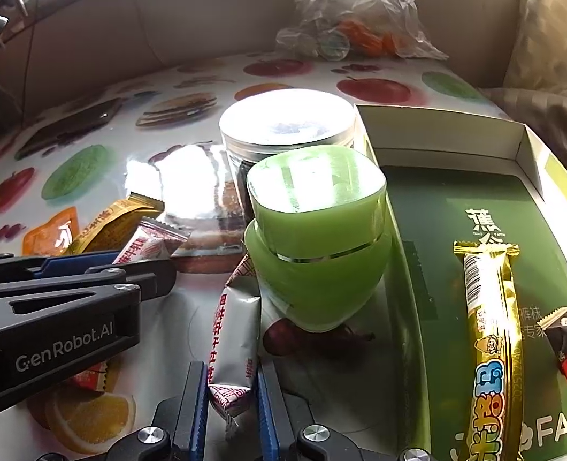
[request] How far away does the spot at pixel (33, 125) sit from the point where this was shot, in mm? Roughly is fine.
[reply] 455mm.
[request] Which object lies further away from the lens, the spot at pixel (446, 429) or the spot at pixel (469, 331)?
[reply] The spot at pixel (469, 331).
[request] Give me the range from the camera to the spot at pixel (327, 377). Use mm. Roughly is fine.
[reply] 125mm.
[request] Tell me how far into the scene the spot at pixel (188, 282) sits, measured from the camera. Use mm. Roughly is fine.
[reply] 166mm.
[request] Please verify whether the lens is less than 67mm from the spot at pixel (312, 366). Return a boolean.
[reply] False
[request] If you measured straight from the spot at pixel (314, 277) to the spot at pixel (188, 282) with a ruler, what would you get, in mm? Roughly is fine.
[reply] 82mm.
